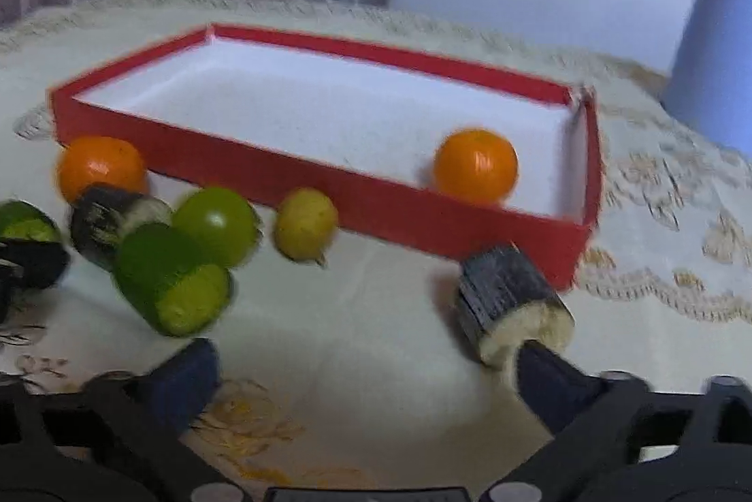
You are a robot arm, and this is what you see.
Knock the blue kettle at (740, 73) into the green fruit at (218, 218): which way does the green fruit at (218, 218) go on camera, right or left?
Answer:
Left.
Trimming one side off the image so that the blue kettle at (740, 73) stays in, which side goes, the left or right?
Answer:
Left.
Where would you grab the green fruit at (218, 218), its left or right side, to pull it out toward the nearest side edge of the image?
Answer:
Left.
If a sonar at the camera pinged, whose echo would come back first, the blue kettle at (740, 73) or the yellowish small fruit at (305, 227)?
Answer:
The yellowish small fruit.
